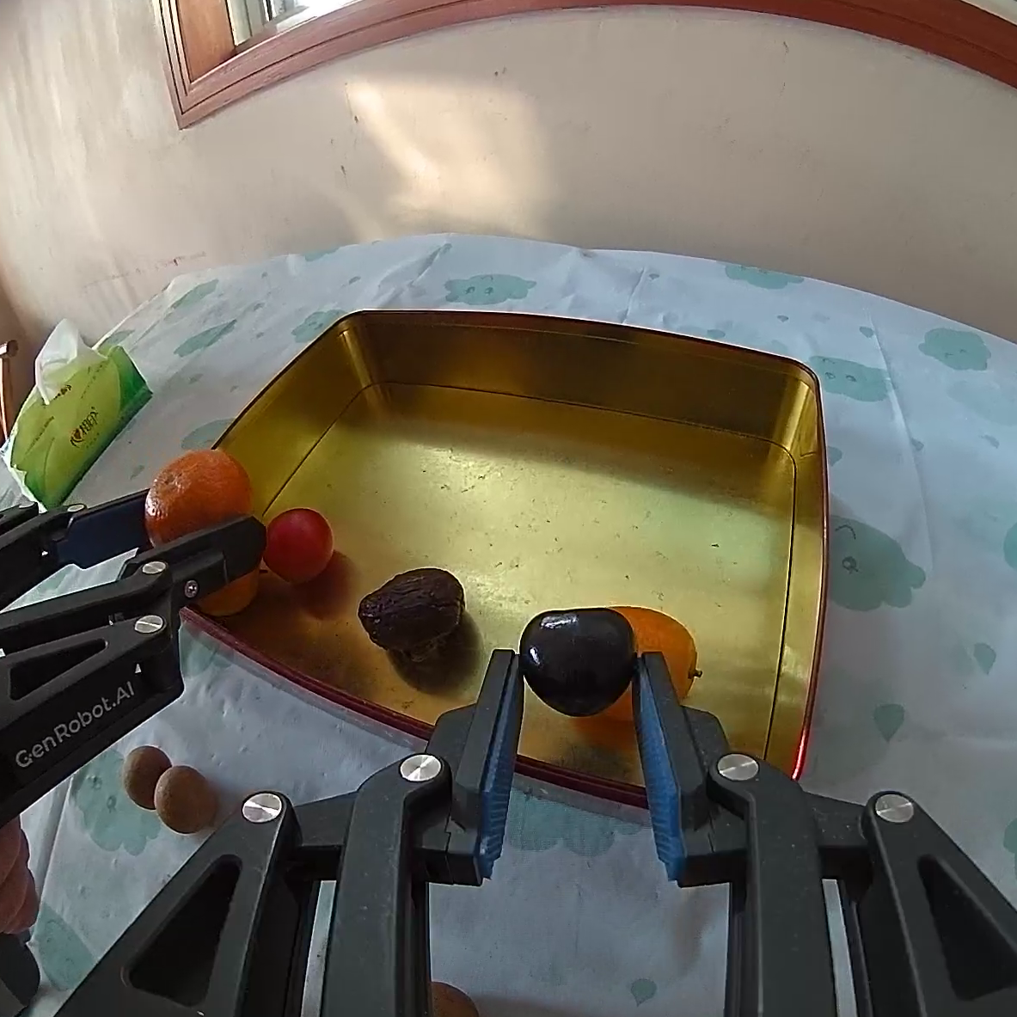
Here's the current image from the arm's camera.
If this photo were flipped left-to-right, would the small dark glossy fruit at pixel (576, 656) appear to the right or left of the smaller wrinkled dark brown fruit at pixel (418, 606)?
Left
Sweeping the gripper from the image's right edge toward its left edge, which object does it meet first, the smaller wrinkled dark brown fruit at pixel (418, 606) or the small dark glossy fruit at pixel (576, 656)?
The small dark glossy fruit
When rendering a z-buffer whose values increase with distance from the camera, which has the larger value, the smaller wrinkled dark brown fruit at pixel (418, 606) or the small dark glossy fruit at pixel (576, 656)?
The smaller wrinkled dark brown fruit
